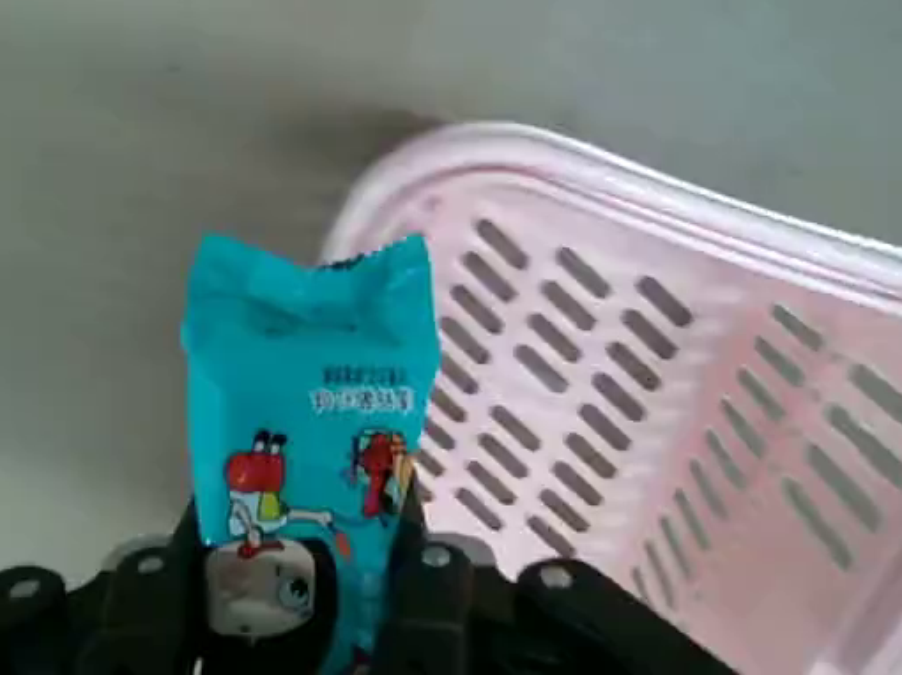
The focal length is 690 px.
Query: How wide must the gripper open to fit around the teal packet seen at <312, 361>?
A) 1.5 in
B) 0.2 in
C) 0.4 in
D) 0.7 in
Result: A) 1.5 in
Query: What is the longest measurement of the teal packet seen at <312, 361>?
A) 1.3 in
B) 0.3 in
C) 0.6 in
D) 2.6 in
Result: D) 2.6 in
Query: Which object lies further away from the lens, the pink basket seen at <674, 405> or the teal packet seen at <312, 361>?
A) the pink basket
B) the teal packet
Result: A) the pink basket
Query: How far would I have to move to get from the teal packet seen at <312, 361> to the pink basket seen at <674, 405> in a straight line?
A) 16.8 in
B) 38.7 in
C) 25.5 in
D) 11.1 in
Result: D) 11.1 in
